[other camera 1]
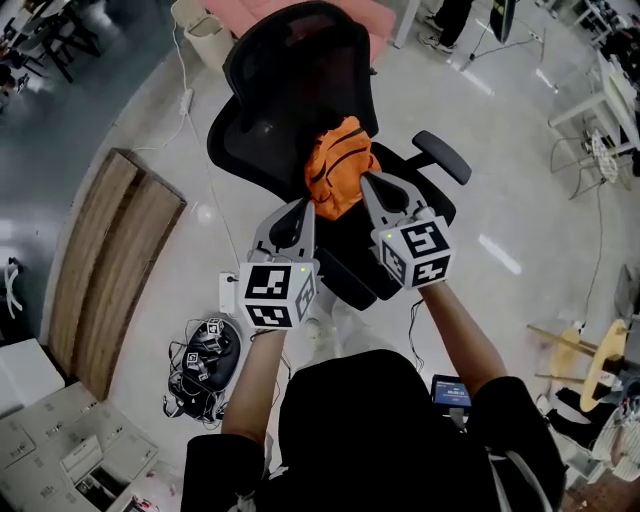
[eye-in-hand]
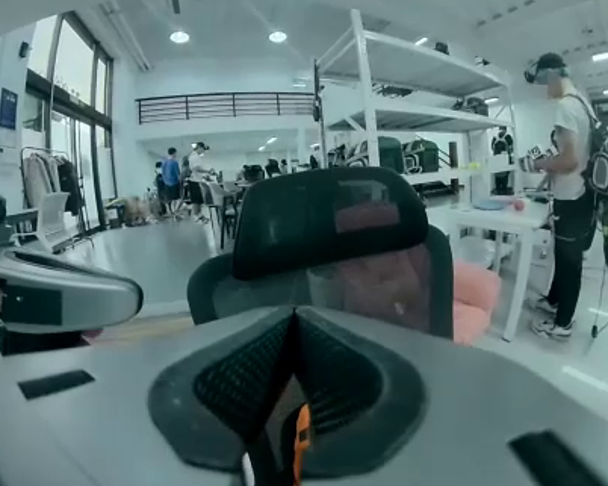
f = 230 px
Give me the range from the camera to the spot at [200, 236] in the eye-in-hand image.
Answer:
Somewhere near 3.43 m.
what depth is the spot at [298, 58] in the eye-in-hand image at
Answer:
It's 6.16 m away.
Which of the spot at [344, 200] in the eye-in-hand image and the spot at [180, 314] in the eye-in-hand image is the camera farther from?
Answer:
My answer is the spot at [180, 314] in the eye-in-hand image.
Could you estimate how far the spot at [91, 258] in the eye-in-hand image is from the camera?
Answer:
I'd say 2.57 m.
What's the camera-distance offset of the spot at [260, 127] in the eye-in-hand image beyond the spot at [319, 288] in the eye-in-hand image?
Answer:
6.08 m.
